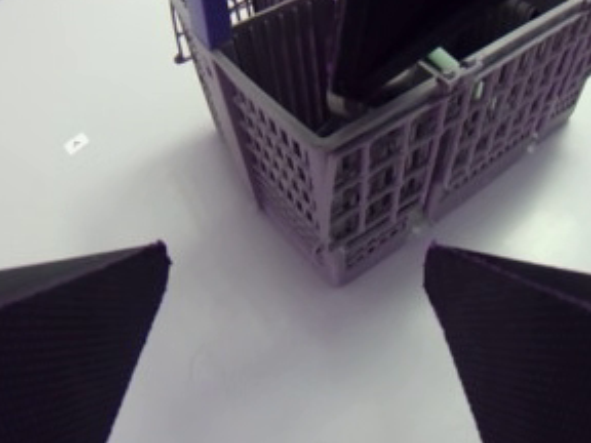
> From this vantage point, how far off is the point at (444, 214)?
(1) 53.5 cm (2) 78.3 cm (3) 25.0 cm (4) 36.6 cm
3
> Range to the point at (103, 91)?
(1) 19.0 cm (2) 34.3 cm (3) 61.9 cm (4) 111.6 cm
2
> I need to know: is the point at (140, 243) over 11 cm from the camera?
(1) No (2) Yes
2
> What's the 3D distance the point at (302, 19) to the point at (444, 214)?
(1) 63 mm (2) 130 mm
2
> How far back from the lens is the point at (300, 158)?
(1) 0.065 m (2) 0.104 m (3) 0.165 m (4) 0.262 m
3
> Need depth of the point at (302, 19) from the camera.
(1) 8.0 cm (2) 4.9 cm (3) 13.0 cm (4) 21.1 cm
4
